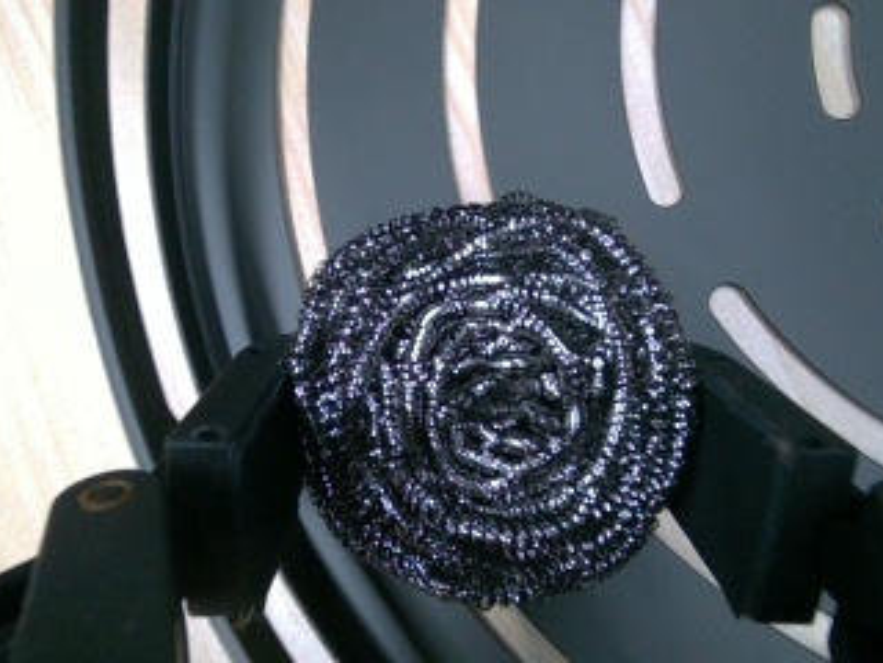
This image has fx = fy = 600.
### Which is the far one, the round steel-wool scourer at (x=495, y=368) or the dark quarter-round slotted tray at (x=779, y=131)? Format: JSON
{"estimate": "dark quarter-round slotted tray"}

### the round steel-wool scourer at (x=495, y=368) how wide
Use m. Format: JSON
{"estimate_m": 0.046}

